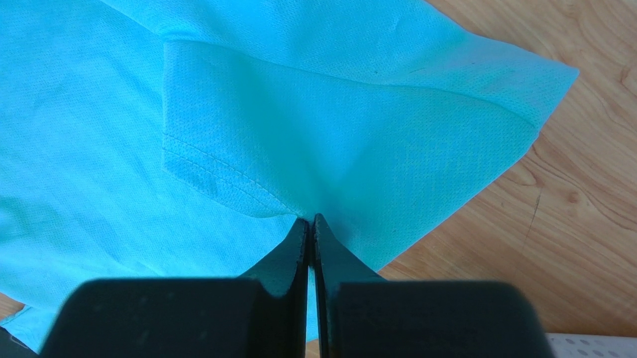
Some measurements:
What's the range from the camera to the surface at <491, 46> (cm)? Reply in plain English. From the lens, the surface at <491, 46> is about 19.0 centimetres away.
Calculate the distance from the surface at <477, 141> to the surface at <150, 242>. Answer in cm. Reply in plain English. A straight line from the surface at <477, 141> to the surface at <150, 242> would be 25.3 centimetres long.
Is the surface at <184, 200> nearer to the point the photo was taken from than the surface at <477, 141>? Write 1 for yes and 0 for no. 0
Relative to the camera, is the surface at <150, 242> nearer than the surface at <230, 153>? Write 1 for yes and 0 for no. 0
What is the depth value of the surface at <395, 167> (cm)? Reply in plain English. Seen from the camera, the surface at <395, 167> lies at a depth of 20.3 centimetres.
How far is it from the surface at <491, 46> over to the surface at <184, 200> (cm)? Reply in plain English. As the crow flies, the surface at <491, 46> to the surface at <184, 200> is 23.3 centimetres.
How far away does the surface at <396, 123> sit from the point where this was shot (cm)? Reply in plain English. The depth of the surface at <396, 123> is 20.5 centimetres.
